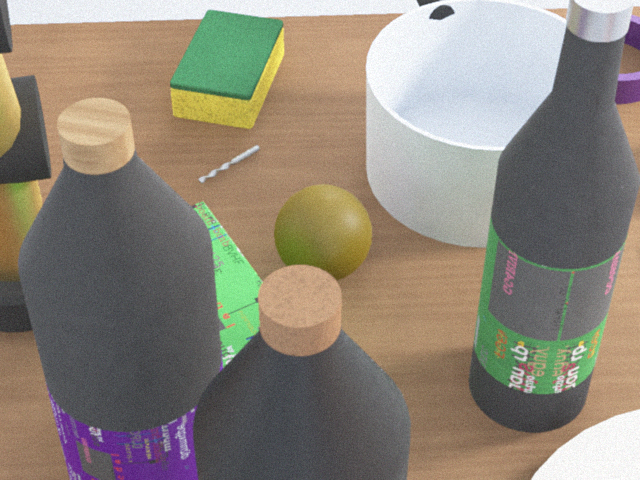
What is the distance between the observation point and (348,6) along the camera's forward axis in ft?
8.46

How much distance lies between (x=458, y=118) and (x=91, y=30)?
1.065ft

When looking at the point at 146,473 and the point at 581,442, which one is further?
the point at 581,442

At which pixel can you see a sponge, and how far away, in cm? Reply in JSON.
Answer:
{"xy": [227, 69], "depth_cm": 98.9}

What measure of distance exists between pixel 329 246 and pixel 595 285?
0.651ft

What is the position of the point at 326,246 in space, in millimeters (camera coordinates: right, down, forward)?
(4, 4, 835)

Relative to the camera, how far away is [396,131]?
0.86 meters

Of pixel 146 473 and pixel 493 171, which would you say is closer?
pixel 146 473

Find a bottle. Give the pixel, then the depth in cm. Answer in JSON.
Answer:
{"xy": [557, 234], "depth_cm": 66.8}

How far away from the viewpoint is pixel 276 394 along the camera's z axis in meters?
0.47

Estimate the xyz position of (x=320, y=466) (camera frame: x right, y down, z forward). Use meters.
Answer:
(0.000, 0.085, 0.478)

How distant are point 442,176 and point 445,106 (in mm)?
157

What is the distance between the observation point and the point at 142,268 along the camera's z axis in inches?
21.52

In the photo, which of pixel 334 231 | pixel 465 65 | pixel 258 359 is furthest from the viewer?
pixel 465 65

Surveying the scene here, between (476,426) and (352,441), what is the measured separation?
33.1 centimetres

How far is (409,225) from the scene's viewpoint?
36.07 inches

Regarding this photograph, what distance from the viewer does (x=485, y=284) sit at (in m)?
0.74

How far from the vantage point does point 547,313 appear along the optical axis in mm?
713

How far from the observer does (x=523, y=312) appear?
2.360 feet
